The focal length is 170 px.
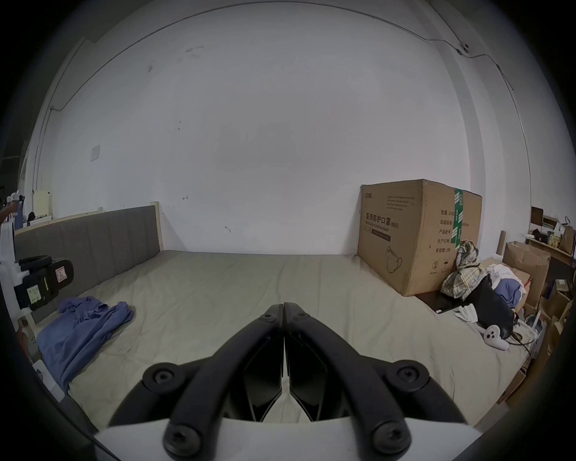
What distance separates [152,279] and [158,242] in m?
0.538

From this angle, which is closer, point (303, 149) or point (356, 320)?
point (356, 320)

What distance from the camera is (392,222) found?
0.751m

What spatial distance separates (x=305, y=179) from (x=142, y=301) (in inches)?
43.70

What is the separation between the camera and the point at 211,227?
3.750 ft

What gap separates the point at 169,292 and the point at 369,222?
45.00 inches

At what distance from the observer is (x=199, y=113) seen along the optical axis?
0.973 metres

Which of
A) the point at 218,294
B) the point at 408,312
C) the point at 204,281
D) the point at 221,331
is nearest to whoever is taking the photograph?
the point at 221,331

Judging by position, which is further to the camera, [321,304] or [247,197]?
[247,197]

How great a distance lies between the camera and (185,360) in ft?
0.971

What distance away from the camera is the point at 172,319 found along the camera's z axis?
1.423 ft

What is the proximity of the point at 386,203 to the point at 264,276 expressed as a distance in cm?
72.9

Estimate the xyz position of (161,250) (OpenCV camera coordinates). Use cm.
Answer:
(-99.4, 15.8, 111.4)

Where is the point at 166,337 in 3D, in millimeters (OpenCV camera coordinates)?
(-351, 309, 353)

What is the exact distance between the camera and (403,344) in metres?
0.352

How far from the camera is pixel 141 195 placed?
1064 mm

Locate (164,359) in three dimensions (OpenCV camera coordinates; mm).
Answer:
(-311, 326, 277)

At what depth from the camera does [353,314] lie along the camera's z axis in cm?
52.6

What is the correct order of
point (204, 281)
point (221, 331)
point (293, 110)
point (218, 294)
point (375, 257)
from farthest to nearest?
point (293, 110) → point (375, 257) → point (204, 281) → point (218, 294) → point (221, 331)

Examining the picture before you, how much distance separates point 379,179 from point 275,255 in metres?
0.916

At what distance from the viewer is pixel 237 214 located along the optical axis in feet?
3.716

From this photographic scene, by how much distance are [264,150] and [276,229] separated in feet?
1.756
